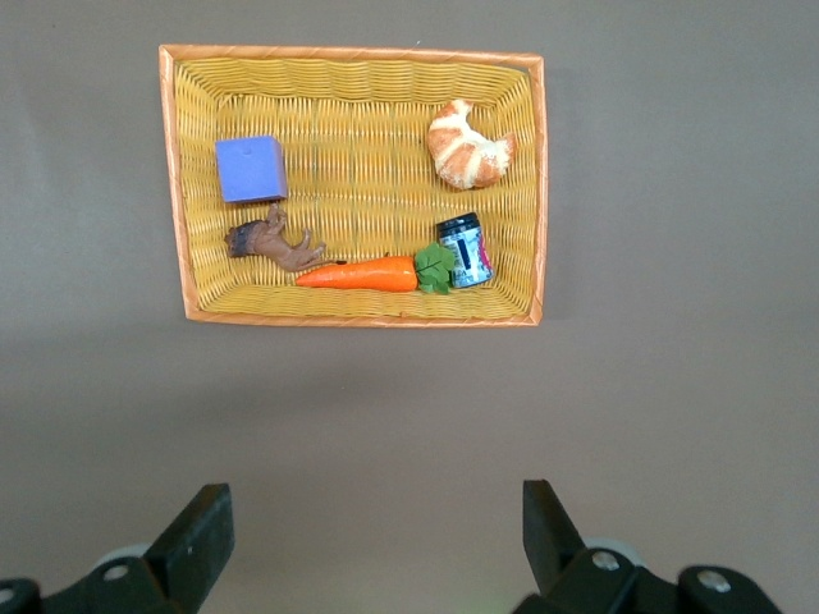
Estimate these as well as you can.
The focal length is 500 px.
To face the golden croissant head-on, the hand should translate 3.0 in to the right and 6.9 in up.
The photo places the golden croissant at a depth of 21.0 in.
